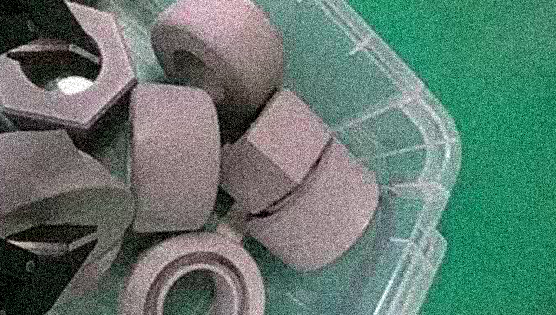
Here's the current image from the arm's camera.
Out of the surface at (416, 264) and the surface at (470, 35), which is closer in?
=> The surface at (416, 264)
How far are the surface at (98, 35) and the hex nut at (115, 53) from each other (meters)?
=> 0.016 meters
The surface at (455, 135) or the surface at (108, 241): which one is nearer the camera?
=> The surface at (108, 241)
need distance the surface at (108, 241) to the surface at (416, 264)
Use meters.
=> 0.182 meters
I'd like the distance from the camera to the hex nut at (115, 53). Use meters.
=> 0.237 meters
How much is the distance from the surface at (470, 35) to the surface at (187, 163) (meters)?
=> 0.467 meters
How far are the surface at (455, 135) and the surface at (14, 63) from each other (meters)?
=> 0.290 meters
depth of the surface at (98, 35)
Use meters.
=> 0.234 meters
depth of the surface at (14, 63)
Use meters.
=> 0.210 meters
